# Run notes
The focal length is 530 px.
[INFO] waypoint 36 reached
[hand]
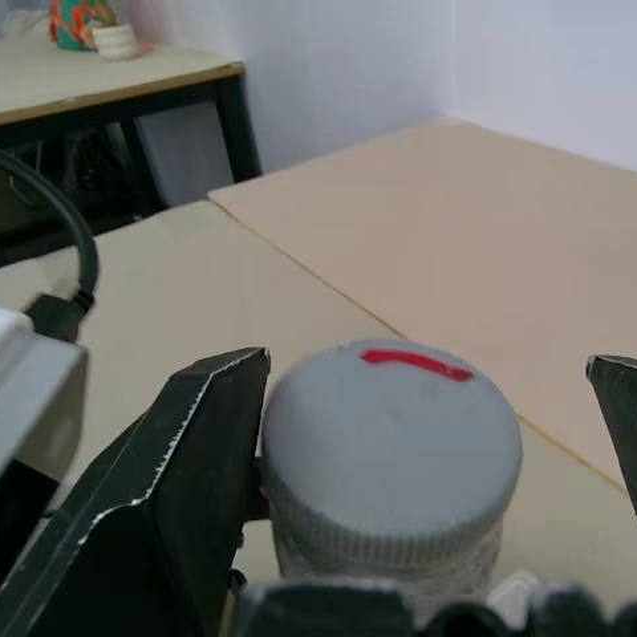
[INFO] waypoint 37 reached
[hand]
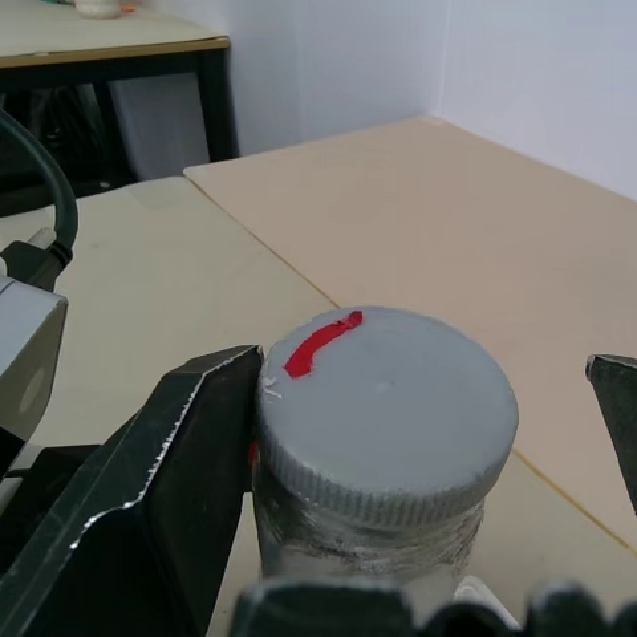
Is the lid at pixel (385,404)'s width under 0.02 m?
Nope
